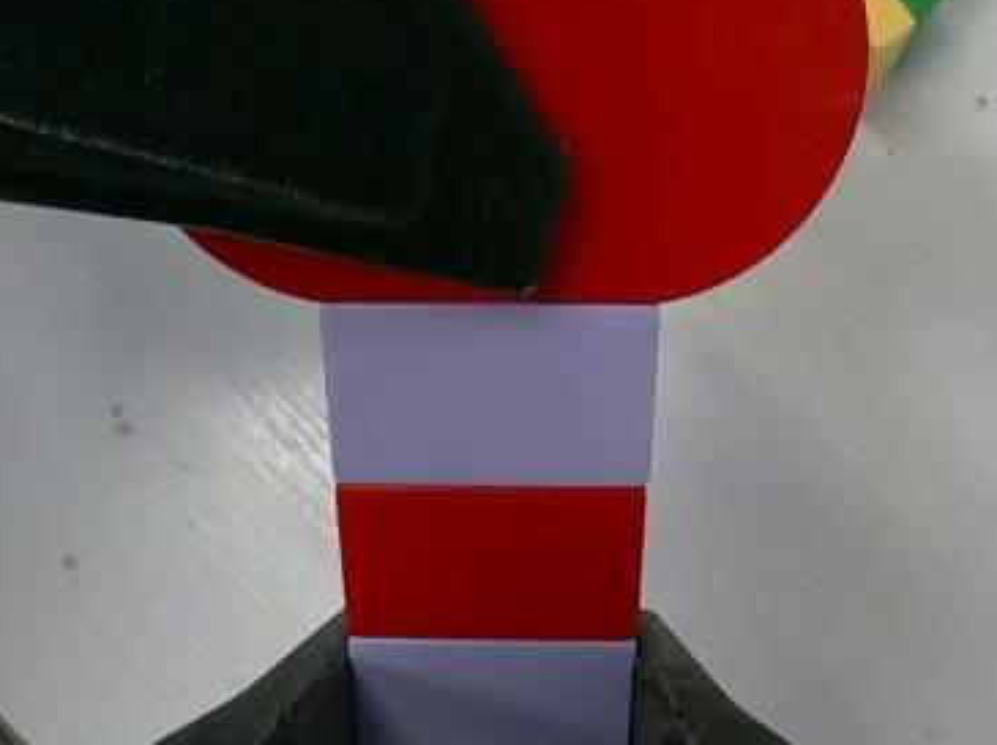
Question: real length of the lilac brick at (446, 394)? In m, please. Number only.
Answer: 0.033

Question: Estimate depth: the lilac brick at (446, 394). In m, please. Number only.
Answer: 0.109

